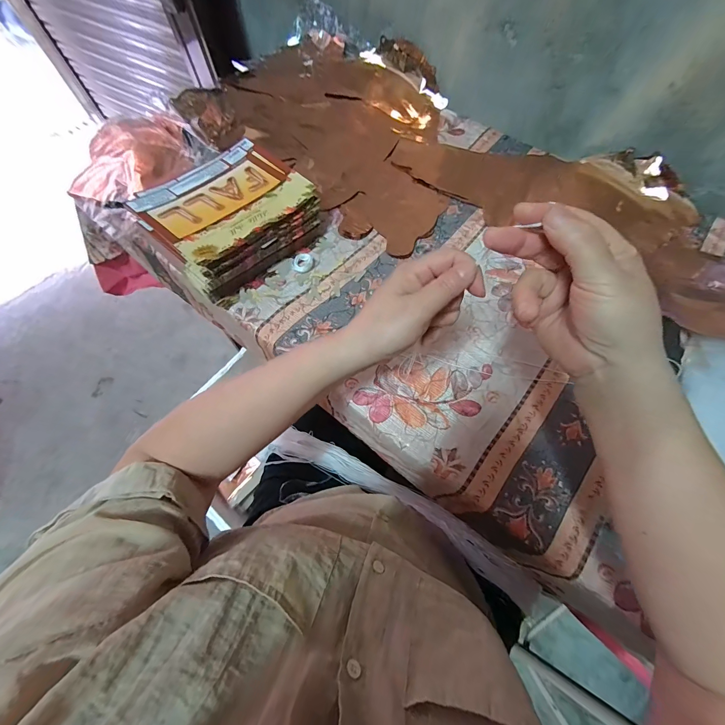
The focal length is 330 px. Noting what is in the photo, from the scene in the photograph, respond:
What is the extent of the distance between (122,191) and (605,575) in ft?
2.58

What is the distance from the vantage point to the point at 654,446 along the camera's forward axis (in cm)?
19.6

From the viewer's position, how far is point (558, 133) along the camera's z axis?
21.91 inches

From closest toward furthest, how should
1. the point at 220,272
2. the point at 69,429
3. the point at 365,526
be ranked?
the point at 365,526 → the point at 220,272 → the point at 69,429

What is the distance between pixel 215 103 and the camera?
574mm

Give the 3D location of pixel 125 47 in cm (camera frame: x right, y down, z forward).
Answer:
(-85.4, -113.3, 117.1)

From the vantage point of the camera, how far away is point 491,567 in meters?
0.44

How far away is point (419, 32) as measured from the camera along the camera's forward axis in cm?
58.2

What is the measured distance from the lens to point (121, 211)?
0.50 m

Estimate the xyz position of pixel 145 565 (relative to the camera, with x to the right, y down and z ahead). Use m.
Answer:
(-0.130, 0.121, 0.195)

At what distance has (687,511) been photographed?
19.0 centimetres

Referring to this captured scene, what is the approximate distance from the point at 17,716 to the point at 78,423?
1.31 meters

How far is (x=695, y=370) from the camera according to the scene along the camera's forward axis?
391 millimetres

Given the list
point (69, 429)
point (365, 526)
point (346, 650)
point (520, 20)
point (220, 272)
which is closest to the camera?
point (346, 650)

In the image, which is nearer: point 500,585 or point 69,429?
point 500,585

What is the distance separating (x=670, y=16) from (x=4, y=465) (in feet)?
6.14

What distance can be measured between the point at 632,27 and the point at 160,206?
0.66m

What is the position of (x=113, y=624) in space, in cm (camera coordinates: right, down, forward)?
(-12.7, 13.4, 16.6)

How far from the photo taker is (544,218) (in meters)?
0.20

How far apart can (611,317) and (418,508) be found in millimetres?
396

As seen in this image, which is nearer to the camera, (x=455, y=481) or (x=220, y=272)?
(x=455, y=481)

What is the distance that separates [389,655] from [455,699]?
0.152 feet

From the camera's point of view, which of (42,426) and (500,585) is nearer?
(500,585)
